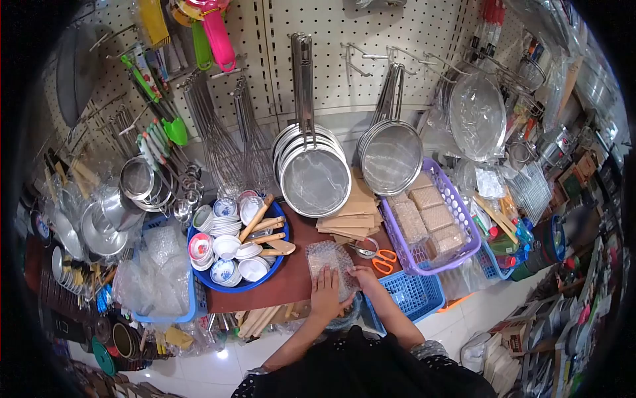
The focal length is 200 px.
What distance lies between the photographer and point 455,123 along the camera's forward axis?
19.09 inches

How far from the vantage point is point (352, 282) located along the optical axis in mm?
572

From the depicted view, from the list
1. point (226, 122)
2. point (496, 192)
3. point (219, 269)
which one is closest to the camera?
point (226, 122)

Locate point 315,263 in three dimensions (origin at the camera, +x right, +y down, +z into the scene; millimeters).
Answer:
(-31, 186, 588)

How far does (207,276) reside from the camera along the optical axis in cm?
50.6

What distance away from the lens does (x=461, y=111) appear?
0.50 meters

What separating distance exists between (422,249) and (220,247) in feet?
2.23

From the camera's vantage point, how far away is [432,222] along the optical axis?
2.182ft

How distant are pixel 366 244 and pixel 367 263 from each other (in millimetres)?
68

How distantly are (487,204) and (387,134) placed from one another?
0.65 metres

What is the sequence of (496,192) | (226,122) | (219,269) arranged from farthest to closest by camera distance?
(496,192) → (219,269) → (226,122)

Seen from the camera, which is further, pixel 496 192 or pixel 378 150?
pixel 496 192

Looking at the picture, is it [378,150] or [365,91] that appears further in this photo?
[378,150]

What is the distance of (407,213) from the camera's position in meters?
0.67

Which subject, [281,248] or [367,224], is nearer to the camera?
[281,248]

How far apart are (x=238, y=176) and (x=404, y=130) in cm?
52.6

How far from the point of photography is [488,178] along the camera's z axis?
75.7 cm

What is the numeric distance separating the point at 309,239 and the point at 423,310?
78.5cm

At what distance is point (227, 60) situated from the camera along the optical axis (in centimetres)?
21.4

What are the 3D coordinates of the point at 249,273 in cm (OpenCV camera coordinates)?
(-22.6, 21.6, 54.6)

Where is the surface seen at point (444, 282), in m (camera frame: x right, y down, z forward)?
(0.741, 0.511, 1.046)

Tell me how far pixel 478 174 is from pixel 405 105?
0.54 metres

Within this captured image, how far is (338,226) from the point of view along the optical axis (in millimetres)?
621
